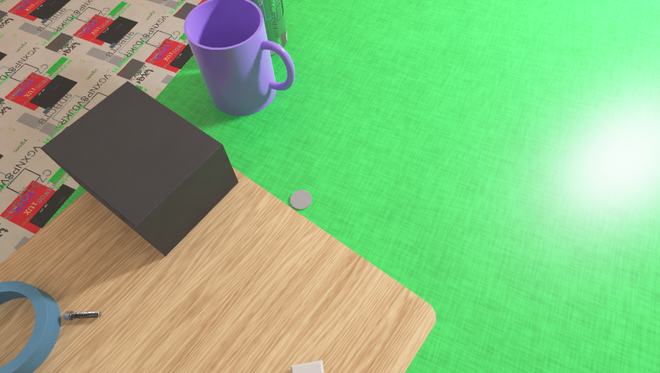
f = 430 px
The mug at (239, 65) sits 48.6 centimeters from the camera.
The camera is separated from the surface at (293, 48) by 61.8 centimeters.
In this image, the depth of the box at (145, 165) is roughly 42.8 centimeters.
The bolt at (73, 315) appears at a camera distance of 42.7 centimeters.
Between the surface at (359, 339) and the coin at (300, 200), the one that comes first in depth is the surface at (359, 339).
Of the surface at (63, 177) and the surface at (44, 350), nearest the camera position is the surface at (44, 350).
